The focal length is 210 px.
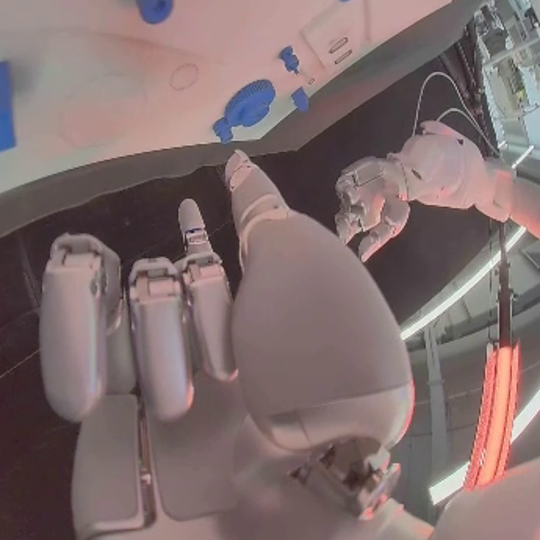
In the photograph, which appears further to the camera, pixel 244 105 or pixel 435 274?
pixel 435 274

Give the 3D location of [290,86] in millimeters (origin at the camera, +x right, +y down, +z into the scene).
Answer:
(30, -190, 232)

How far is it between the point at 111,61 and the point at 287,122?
14.41 inches

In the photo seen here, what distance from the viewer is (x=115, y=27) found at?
4.6cm

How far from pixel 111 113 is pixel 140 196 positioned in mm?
672

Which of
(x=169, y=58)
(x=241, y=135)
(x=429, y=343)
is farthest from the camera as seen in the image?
(x=429, y=343)

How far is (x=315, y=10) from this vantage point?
0.114 metres

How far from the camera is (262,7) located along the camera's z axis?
8.5 centimetres

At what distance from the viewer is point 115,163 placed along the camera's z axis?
15.8cm

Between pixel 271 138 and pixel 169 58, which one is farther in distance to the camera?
pixel 271 138

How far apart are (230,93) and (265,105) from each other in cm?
4.4

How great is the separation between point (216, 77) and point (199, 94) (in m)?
0.020

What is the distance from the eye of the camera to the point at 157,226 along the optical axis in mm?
705

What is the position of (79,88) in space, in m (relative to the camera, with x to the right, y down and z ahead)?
(-0.103, -0.076, 0.065)

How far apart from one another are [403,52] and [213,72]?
15.84 inches

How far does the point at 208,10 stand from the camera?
68 mm

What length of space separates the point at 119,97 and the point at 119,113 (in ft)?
0.047

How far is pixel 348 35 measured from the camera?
15.4cm

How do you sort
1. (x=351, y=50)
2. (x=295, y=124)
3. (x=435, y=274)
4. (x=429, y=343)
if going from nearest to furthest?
1. (x=351, y=50)
2. (x=295, y=124)
3. (x=435, y=274)
4. (x=429, y=343)

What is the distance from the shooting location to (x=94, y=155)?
123 millimetres

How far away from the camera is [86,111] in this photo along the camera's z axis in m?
0.083

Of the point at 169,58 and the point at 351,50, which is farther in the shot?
the point at 351,50

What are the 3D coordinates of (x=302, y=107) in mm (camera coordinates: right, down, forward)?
(49, -181, 257)
